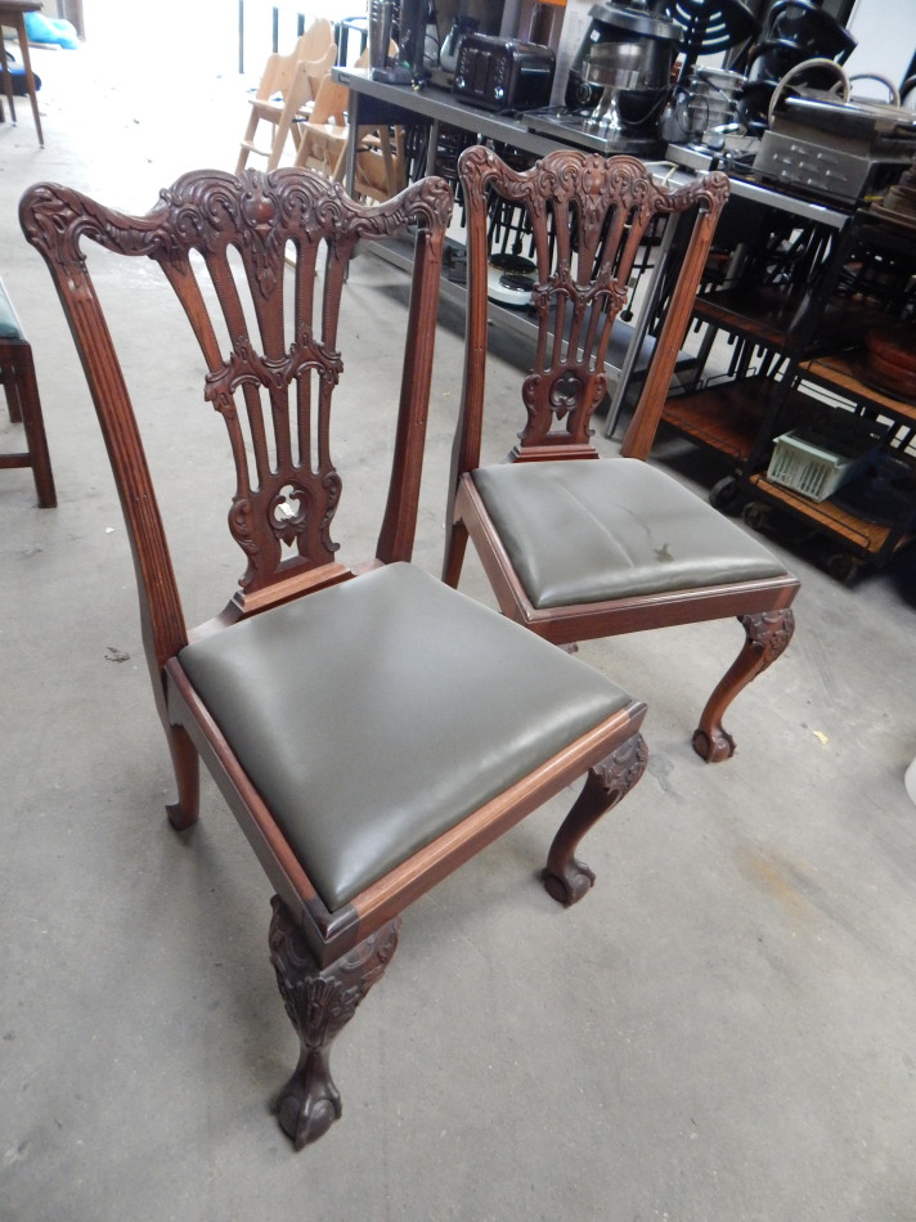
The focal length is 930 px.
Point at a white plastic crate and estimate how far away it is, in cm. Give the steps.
Pixel: (824, 454)
Endpoints: (768, 479), (883, 430)
Apparent span = √((883 - 768)² + (479 - 430)²) = 125 px
Actual span ≈ 31.3 cm
Distance from the camera = focal length × actual span / apparent span = 930 × 31.3 / 125 = 232.9 cm
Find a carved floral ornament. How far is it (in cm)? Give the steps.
Pixel: (228, 214)
Endpoints: (23, 225), (452, 202)
Apparent span = √((452 - 23)² + (225 - 202)²) = 430 px
Actual span ≈ 47.8 cm
Distance from the camera = focal length × actual span / apparent span = 930 × 47.8 / 430 = 103.4 cm
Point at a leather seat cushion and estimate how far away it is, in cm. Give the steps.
Pixel: (389, 714)
Endpoints: (223, 729), (624, 695)
Apparent span = √((624 - 223)² + (729 - 695)²) = 402 px
Actual span ≈ 48.7 cm
Distance from the camera = focal length × actual span / apparent span = 930 × 48.7 / 402 = 112.7 cm
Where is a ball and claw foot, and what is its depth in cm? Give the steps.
Pixel: (319, 1016)
Endpoints: (286, 906), (301, 1148)
Apparent span = √((301 - 286)² + (1148 - 906)²) = 242 px
Actual span ≈ 26.2 cm
Distance from the camera = focal length × actual span / apparent span = 930 × 26.2 / 242 = 100.7 cm
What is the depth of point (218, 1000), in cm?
127.9
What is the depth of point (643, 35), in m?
2.437
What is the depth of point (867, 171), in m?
2.054
